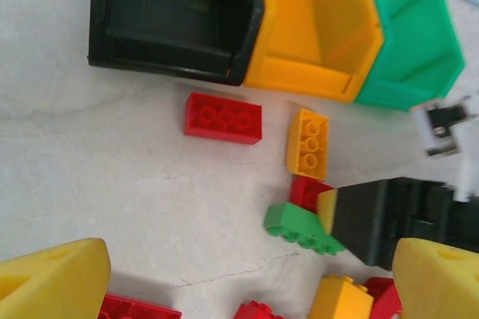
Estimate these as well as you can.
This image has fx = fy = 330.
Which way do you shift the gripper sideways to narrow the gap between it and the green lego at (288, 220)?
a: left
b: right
b: right

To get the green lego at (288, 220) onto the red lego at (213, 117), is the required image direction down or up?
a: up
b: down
a: up

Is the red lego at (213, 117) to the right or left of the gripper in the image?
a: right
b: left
b: left

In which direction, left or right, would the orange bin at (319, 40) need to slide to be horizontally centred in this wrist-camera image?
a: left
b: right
a: left

